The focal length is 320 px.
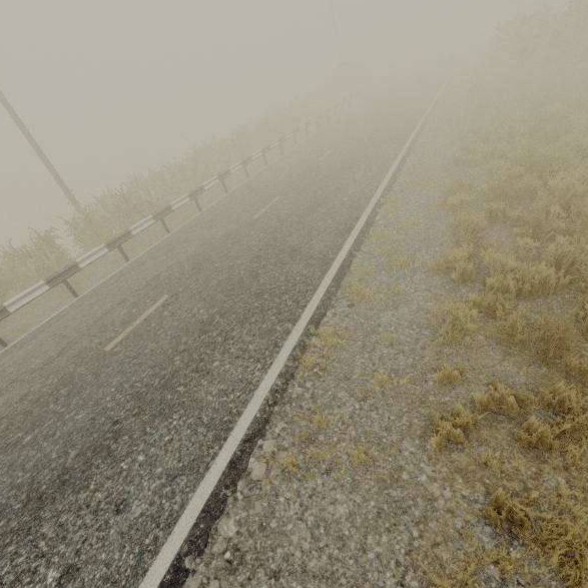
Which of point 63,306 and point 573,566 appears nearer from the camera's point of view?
point 573,566

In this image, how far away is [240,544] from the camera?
3166mm

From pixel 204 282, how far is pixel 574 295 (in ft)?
22.2

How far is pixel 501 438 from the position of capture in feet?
10.9

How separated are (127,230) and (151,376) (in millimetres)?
7019

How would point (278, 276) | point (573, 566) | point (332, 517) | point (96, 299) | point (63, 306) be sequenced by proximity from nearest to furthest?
1. point (573, 566)
2. point (332, 517)
3. point (278, 276)
4. point (96, 299)
5. point (63, 306)

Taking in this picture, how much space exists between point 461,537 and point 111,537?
11.2ft

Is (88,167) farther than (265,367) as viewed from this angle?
Yes

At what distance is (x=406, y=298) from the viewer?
5.52m

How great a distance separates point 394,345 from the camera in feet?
15.5

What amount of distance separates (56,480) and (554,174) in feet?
36.8

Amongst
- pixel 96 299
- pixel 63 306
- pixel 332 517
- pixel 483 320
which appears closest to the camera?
pixel 332 517

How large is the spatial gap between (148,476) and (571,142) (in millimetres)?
11727

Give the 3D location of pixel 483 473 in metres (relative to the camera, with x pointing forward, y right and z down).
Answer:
(3.12, 1.83, 1.73)

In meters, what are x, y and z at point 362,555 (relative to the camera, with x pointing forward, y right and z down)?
(2.85, 0.60, 2.31)

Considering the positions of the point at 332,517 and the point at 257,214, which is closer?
the point at 332,517

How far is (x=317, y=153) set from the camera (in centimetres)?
1561

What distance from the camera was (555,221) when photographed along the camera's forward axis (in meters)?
6.08

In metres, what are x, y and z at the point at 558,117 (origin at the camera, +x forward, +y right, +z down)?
(11.32, 9.32, -6.22)

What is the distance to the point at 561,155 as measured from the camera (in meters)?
7.62

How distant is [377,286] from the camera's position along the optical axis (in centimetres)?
600
